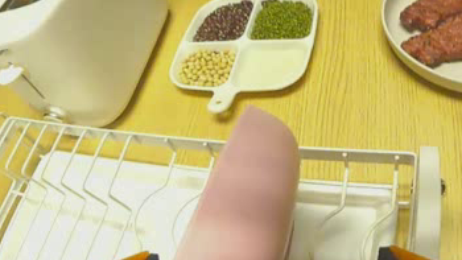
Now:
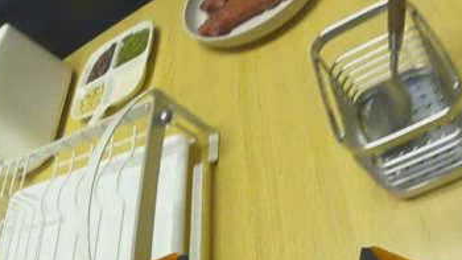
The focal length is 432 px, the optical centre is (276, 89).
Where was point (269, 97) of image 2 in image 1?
out of view
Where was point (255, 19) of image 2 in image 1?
out of view
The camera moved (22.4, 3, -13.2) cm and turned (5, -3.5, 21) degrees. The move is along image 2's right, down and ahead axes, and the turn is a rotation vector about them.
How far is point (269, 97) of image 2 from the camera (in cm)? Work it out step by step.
In image 1: out of view, so can't triangulate
Depth ≈ 42.4 cm
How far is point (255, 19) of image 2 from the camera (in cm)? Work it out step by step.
In image 1: out of view, so can't triangulate
Depth ≈ 50.8 cm
